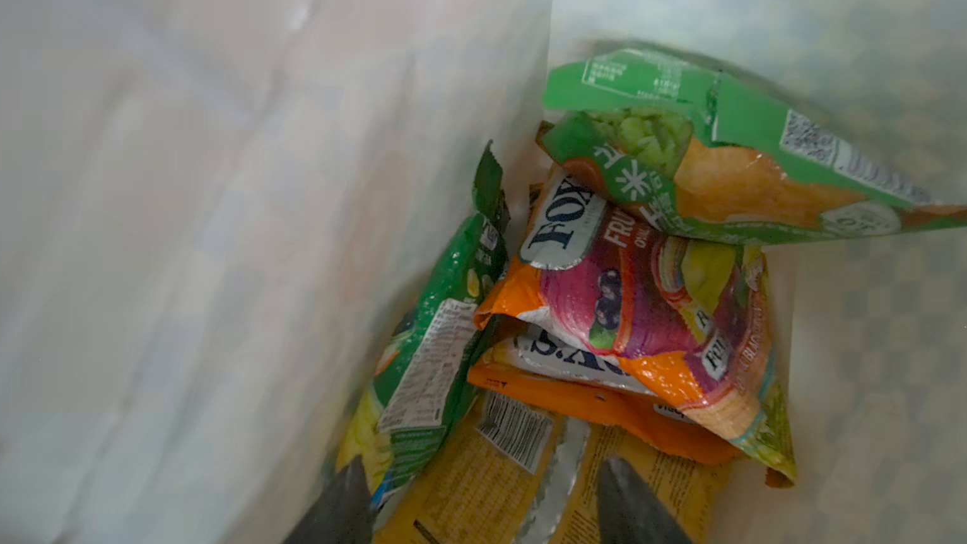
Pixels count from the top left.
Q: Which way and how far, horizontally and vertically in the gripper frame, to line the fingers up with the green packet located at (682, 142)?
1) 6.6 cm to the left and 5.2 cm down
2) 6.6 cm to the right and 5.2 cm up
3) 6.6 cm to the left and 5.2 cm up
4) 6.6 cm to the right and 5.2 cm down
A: 2
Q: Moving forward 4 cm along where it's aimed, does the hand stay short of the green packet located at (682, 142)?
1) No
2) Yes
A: 2
